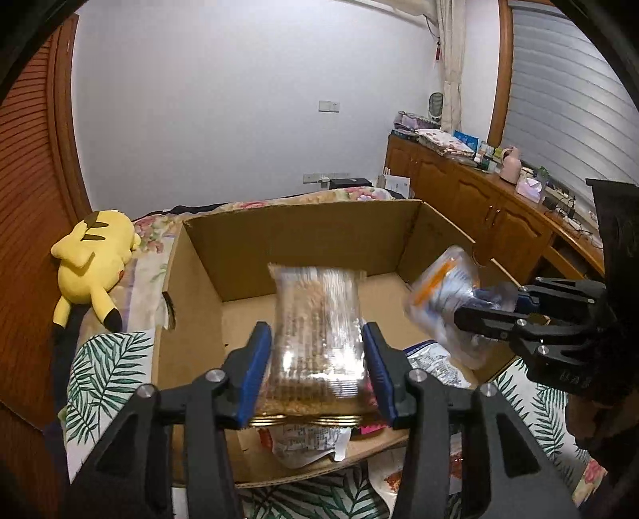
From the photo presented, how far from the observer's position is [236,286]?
29.8 centimetres

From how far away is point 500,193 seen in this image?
1.076 metres

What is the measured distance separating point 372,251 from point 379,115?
1946mm

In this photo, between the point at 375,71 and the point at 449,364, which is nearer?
the point at 449,364

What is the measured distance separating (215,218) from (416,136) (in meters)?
1.860

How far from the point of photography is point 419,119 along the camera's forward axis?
1597 millimetres

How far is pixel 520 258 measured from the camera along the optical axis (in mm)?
1025

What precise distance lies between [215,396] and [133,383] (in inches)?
9.24

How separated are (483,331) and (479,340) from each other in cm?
1.7

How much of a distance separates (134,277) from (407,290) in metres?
0.802

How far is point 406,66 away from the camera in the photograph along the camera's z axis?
1.485 meters

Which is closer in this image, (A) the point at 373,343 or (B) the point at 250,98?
(A) the point at 373,343

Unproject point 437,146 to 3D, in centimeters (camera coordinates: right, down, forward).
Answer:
(82.2, -81.2, 139.1)

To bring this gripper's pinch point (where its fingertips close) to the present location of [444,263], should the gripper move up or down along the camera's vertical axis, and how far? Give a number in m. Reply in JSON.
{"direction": "up", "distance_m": 0.036}

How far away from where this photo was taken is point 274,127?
1584 mm

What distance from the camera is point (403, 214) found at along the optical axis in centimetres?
31.6

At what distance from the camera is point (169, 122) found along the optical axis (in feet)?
4.102

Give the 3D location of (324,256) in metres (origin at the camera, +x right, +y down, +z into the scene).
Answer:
(0.008, -0.011, 0.315)

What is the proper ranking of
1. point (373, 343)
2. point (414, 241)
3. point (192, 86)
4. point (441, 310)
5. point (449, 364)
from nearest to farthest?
point (373, 343), point (441, 310), point (449, 364), point (414, 241), point (192, 86)

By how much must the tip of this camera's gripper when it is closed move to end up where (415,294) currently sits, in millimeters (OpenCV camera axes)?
(75, -12, 46)

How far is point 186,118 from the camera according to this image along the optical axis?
1.286m

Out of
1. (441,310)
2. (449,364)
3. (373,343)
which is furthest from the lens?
(449,364)

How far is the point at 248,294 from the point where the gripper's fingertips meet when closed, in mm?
203

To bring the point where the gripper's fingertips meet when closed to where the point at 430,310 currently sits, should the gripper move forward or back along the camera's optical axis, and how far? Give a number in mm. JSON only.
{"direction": "forward", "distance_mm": 37}

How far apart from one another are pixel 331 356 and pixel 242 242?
7.66 inches

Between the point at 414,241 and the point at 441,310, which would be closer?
the point at 441,310

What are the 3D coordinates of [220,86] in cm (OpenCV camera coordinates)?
(-65.5, -120.4, 123.3)
